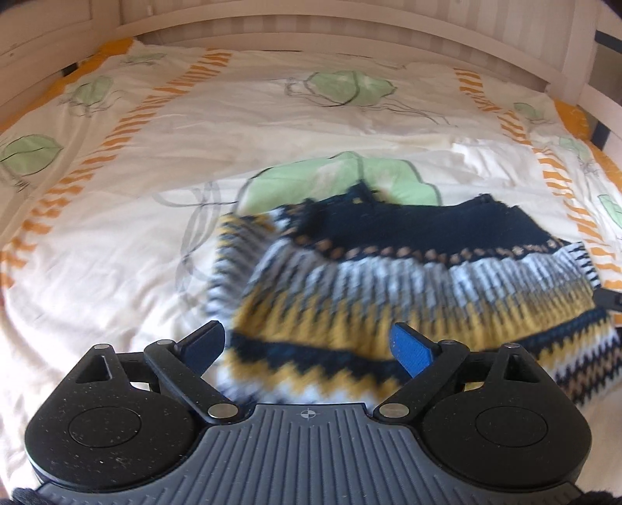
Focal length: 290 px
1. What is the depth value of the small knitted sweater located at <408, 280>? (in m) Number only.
0.222
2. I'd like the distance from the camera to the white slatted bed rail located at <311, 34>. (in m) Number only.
0.790
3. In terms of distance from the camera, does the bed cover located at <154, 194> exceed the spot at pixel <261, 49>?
no
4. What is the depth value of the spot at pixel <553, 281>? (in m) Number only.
0.217
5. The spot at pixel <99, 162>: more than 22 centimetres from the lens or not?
yes
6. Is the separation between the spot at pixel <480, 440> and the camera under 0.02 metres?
no
